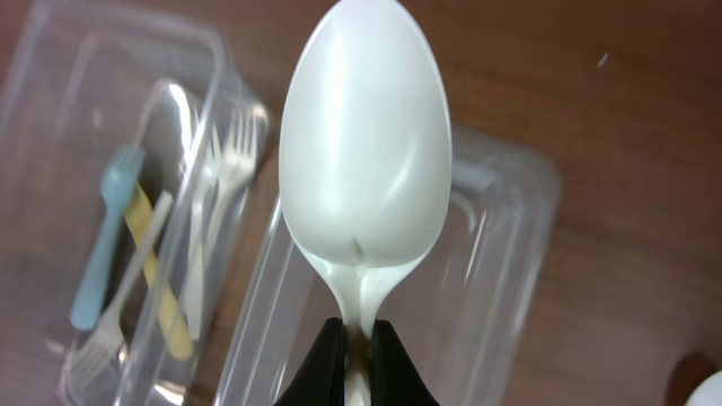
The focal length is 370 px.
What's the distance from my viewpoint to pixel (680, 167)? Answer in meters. 0.260 meters.
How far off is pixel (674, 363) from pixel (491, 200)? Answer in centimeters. 16.7 centimeters.
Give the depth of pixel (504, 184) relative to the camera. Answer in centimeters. 27.3 centimeters.
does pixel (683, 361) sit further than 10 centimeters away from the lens Yes.
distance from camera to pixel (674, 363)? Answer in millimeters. 252 millimeters.
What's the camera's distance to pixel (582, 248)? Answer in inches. 10.4 inches.
